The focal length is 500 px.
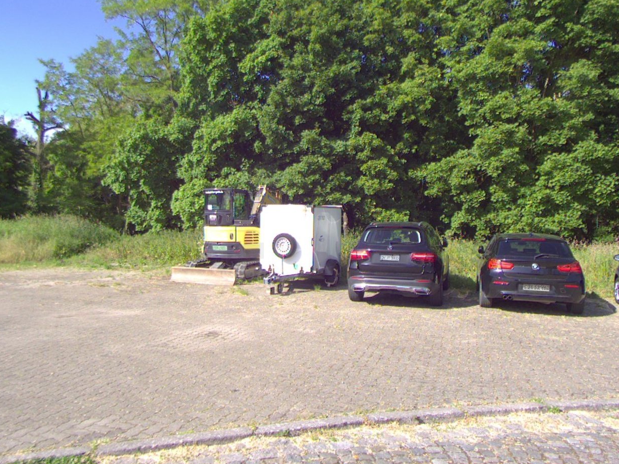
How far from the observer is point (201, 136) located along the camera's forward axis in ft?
83.0

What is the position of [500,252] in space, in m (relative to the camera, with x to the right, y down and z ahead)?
(3.49, 0.36, 9.37)

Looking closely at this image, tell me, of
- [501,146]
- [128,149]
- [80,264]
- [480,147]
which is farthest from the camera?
[128,149]

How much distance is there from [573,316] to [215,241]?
876 cm

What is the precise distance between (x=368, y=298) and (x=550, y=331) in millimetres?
3605

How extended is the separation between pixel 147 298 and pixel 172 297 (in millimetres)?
554

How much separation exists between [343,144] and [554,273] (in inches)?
600

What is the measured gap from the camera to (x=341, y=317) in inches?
337

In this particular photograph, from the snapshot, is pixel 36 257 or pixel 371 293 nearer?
pixel 371 293

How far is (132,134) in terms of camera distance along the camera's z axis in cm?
2555

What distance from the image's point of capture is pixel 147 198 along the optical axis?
28928 millimetres

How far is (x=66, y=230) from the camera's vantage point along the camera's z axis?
63.8 feet

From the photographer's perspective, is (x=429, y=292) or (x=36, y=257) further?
(x=36, y=257)

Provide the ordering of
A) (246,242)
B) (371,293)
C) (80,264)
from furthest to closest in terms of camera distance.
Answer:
(80,264), (246,242), (371,293)

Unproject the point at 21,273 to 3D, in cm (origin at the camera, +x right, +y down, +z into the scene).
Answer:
(-820, 114, 1362)

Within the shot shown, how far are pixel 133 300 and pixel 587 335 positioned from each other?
7835 mm

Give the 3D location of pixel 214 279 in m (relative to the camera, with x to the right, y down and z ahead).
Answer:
(-2.49, 1.19, 12.86)

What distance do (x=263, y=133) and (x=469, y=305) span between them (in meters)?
18.3

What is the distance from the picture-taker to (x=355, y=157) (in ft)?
77.2

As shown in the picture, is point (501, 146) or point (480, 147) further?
point (501, 146)

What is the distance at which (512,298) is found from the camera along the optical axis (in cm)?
1085

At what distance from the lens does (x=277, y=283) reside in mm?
11590

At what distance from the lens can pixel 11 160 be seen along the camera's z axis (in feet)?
109
